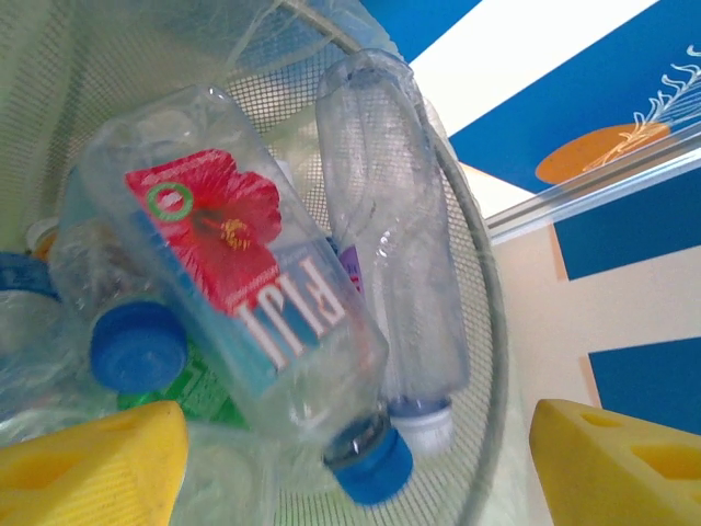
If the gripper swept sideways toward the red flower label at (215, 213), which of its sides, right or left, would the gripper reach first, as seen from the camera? right
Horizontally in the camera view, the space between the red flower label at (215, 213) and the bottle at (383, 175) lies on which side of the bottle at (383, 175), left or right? left
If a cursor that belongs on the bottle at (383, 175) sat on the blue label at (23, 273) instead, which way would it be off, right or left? left
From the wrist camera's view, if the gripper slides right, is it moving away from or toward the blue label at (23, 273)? away from
